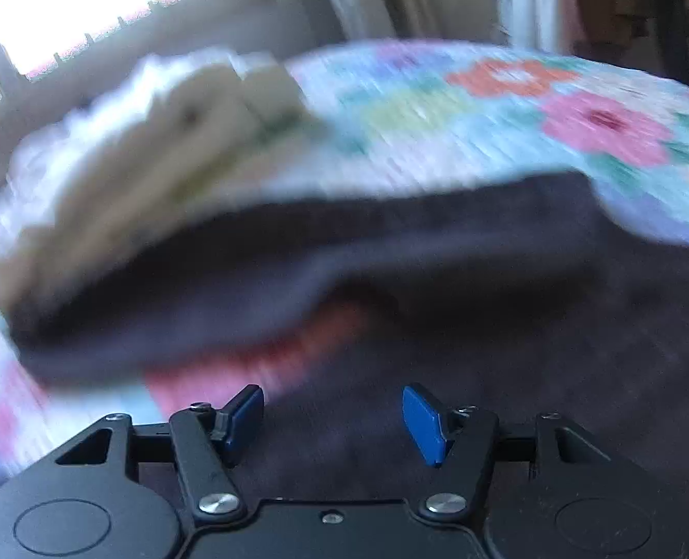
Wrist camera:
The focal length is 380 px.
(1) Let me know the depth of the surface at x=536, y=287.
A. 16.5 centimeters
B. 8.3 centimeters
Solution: A. 16.5 centimeters
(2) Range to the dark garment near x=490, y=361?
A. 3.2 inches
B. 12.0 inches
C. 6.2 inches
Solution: C. 6.2 inches
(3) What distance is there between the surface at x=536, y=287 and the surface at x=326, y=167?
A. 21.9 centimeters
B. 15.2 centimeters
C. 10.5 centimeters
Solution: A. 21.9 centimeters
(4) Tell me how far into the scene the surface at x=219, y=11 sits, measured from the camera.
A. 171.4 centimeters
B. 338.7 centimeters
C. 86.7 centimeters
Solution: C. 86.7 centimeters
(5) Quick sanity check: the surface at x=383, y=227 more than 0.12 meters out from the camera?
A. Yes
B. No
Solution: A. Yes
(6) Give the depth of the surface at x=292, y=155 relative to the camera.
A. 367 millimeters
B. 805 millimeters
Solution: A. 367 millimeters
